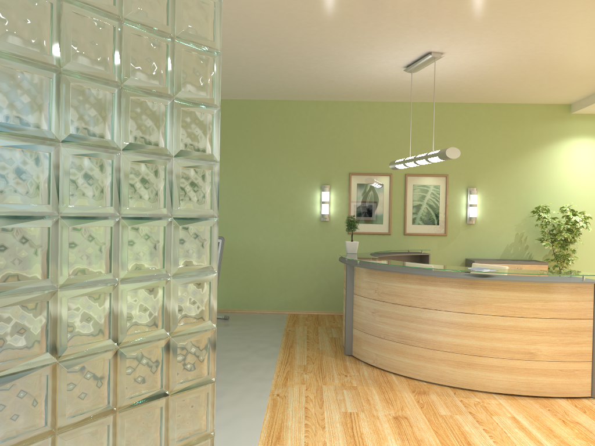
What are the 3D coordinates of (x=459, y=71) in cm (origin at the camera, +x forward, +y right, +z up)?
(660, 208, 194)

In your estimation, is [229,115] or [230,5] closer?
[230,5]

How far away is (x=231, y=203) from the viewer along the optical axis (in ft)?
27.8

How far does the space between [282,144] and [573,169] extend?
186 inches

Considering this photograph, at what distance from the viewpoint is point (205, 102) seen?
182 centimetres

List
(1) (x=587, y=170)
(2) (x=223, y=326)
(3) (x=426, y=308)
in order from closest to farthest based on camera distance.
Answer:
(3) (x=426, y=308) → (2) (x=223, y=326) → (1) (x=587, y=170)

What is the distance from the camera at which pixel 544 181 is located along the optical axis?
8336mm

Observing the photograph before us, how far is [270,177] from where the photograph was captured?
844 centimetres

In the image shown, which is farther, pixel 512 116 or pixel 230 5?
pixel 512 116

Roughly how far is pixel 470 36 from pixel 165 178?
462cm

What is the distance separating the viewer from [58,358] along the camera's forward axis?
1.42m

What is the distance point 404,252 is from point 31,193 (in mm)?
7097

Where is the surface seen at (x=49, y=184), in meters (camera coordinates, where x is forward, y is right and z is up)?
(1.39, -0.67, 0.10)

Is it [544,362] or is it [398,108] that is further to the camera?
[398,108]

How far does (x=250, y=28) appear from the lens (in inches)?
206

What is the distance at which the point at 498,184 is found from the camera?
8359 millimetres

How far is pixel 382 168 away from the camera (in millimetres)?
8397

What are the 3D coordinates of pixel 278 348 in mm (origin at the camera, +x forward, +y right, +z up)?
(6259, -229, -1521)

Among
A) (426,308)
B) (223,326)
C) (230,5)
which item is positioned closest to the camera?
(230,5)

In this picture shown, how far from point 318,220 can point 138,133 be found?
22.5 feet

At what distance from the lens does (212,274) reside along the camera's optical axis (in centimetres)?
186

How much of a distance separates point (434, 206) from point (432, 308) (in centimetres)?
367

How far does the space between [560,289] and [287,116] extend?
5.11 meters
